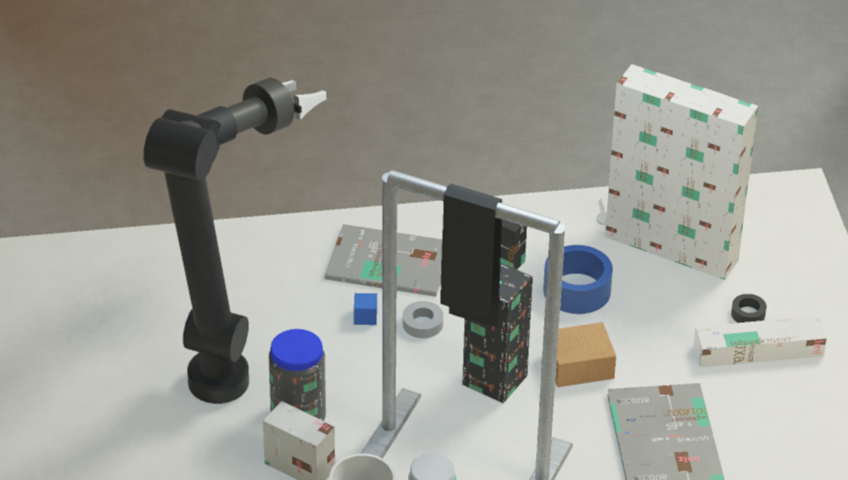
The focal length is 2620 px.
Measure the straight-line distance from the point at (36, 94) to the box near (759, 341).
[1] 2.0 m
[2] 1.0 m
1
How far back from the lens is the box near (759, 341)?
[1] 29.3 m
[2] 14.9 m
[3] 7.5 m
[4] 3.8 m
4
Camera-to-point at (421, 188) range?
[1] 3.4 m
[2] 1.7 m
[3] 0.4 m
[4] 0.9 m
1
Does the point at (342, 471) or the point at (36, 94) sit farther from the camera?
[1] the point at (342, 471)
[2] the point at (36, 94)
2
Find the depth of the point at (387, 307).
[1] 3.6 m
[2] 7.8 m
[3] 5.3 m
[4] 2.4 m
1
